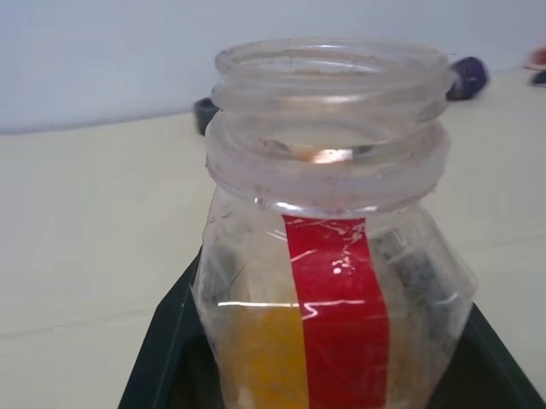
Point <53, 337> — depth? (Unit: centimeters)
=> 20.4cm.
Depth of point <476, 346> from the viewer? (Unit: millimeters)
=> 65mm.
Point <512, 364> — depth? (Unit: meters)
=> 0.061m.
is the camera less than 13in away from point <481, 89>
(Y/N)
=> N.
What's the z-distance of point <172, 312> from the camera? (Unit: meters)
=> 0.067m.
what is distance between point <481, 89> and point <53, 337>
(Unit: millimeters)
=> 557mm.
